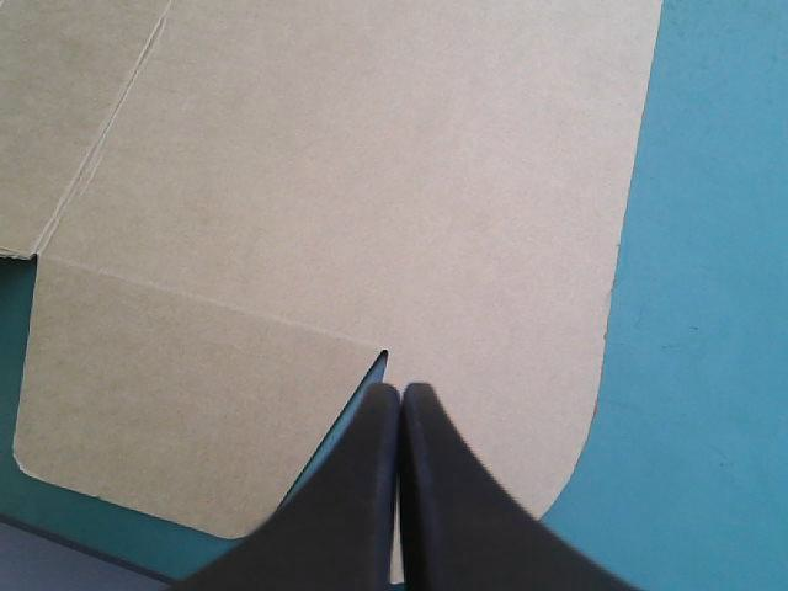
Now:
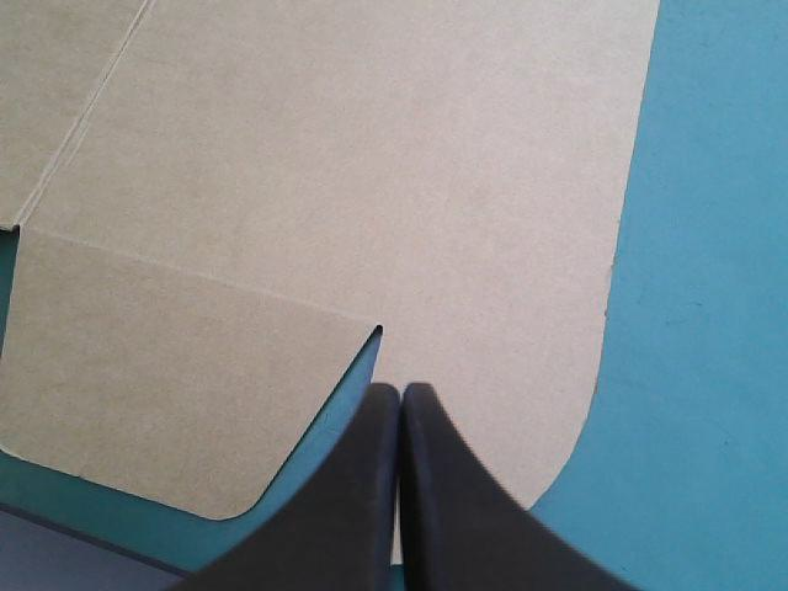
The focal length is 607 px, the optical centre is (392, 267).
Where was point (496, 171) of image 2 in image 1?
[498, 196]
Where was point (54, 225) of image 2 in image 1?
[71, 254]
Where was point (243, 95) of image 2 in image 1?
[251, 123]
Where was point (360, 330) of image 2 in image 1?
[366, 355]
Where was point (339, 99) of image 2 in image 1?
[344, 125]
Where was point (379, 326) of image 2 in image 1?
[385, 351]
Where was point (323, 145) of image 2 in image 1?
[329, 172]
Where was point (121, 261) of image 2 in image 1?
[135, 288]
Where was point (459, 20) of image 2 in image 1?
[462, 45]
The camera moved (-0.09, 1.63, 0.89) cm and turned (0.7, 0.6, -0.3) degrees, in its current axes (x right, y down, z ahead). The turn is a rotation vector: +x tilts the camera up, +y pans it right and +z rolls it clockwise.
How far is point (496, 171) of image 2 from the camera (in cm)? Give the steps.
In image 1: (498, 196)
Lens distortion: small
With the camera's turn undone = (498, 196) rotated by (-0.7, -0.6, 0.3) degrees = (492, 204)
Disparity in y = 204 - 171 = 33 px
Pixels from centre = 204 - 267 = -63 px
Depth = (focal length * move down - pixels from centre * move ahead) / disparity = (607 * 1.63 - (-63) * 0.89) / 33 = (989.41 - (-56.07)) / 33 = 1045.48 / 33 = 31.7 cm
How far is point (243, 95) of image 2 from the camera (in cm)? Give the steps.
In image 1: (251, 123)
Lens distortion: small
With the camera's turn undone = (251, 123) rotated by (-0.7, -0.6, 0.3) degrees = (245, 130)
Disparity in y = 130 - 95 = 35 px
Pixels from centre = 130 - 267 = -137 px
Depth = (focal length * move down - pixels from centre * move ahead) / disparity = (607 * 1.63 - (-137) * 0.89) / 35 = (989.41 - (-121.93)) / 35 = 1111.34 / 35 = 31.8 cm
